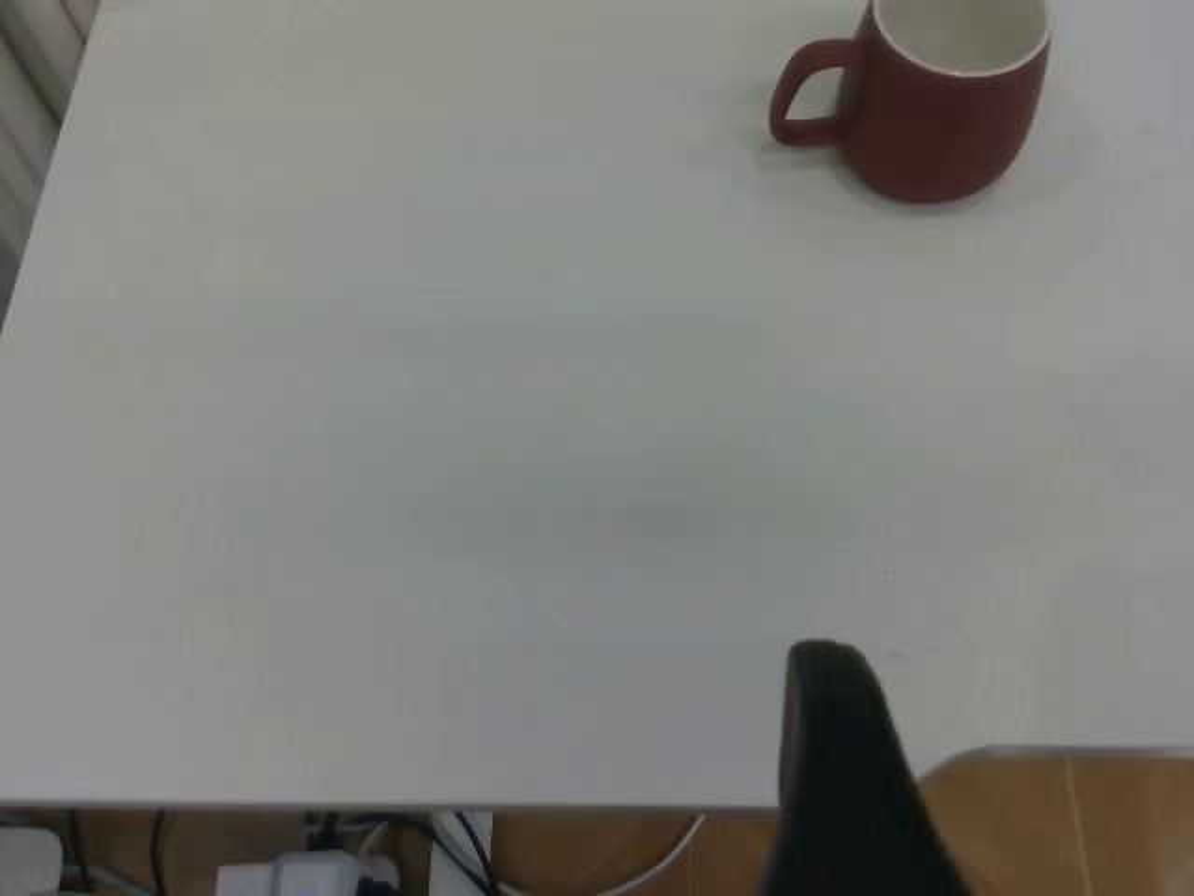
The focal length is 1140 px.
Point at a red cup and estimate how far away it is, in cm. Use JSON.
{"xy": [935, 92], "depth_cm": 49.7}
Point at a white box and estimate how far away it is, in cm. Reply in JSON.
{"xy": [308, 867], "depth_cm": 160.8}
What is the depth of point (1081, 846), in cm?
151.0
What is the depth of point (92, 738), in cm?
47.7
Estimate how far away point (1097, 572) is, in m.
0.494
